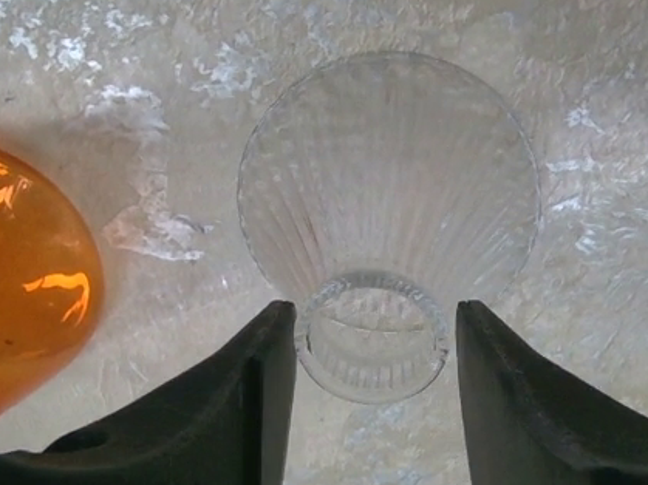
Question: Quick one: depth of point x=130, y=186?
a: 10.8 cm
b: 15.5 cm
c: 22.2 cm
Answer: c: 22.2 cm

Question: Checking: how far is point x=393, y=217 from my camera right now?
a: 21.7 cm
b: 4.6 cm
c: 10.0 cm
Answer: a: 21.7 cm

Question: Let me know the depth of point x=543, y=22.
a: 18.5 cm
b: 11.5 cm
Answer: a: 18.5 cm

